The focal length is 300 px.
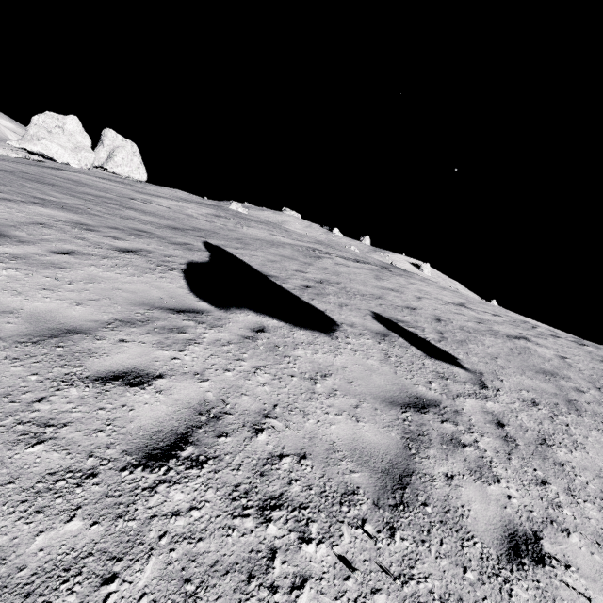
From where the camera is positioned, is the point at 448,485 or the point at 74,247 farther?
the point at 74,247

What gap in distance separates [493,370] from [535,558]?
194 inches

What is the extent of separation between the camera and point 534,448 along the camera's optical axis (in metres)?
4.37

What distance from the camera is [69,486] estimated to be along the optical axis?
2.08 metres

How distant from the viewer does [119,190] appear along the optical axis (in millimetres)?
16531

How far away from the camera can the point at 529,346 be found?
10.3 metres

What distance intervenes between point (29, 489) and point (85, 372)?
1.30 m

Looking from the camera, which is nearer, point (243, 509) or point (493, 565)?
point (243, 509)

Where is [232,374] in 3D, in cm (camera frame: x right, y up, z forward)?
(-88, -93, 383)

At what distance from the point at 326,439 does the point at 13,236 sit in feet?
22.7

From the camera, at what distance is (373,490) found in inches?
111

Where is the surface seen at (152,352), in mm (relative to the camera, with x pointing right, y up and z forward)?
(-1856, -638, 3748)

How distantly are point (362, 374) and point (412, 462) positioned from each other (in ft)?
5.51

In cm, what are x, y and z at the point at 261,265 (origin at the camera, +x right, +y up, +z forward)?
(-135, 122, 1016)

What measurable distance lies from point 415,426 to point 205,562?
2956 millimetres

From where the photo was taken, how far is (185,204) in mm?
19312

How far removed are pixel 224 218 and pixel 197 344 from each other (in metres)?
16.1

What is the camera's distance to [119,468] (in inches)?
90.4

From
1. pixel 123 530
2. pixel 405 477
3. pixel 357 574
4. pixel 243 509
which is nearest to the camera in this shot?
pixel 123 530

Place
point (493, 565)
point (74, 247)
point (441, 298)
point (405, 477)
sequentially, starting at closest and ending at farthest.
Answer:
point (493, 565), point (405, 477), point (74, 247), point (441, 298)

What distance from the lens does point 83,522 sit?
75.4 inches

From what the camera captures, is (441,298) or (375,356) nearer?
(375,356)

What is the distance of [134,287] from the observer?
531cm
